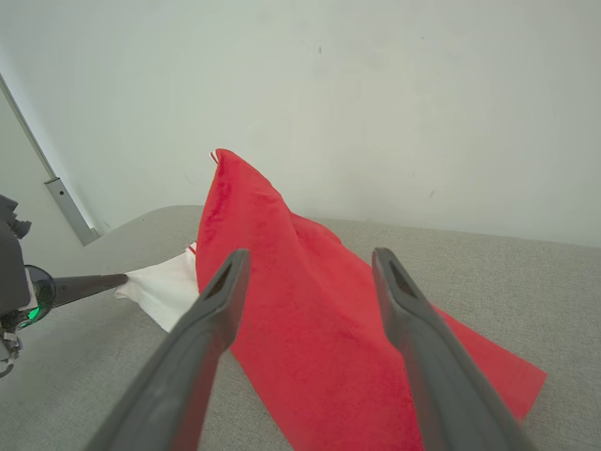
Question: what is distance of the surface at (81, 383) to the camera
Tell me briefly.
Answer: I'd say 0.289 m.

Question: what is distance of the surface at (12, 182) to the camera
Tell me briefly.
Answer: I'd say 0.865 m.

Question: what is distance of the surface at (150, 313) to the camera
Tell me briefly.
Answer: I'd say 0.335 m.

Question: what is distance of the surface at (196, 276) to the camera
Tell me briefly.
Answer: I'd say 0.344 m.

